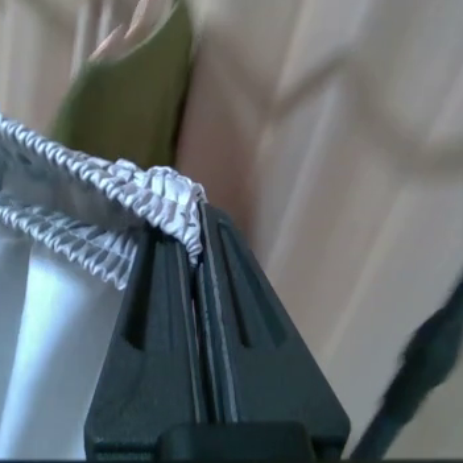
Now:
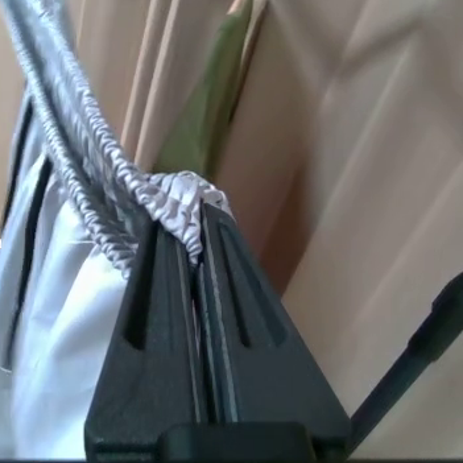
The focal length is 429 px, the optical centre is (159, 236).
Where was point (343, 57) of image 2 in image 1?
[275, 100]
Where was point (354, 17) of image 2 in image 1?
[279, 60]
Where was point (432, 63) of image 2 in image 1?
[360, 102]
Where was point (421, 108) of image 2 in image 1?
[356, 146]
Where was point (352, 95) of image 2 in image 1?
[287, 137]
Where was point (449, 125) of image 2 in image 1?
[385, 161]
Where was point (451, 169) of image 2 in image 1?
[393, 204]
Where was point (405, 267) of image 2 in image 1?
[361, 307]
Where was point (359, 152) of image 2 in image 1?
[301, 193]
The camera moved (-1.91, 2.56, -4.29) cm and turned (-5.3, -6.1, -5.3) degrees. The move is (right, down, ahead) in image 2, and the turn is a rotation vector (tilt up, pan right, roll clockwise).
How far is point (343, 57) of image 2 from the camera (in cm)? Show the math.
Same point in image 1: (275, 100)
Lens distortion: small
With the camera's turn undone = (275, 100) rotated by (5.3, 6.1, 5.3) degrees = (346, 63)
Parallax in y = 63 - 57 = 6 px, too small to triangulate
Depth: about 52.6 cm
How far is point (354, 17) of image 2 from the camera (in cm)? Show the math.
Same point in image 1: (279, 60)
Lens distortion: small
With the camera's turn undone = (279, 60) rotated by (5.3, 6.1, 5.3) degrees = (356, 19)
Parallax in x = 356 - 354 = 2 px, too small to triangulate
Depth: about 50.2 cm
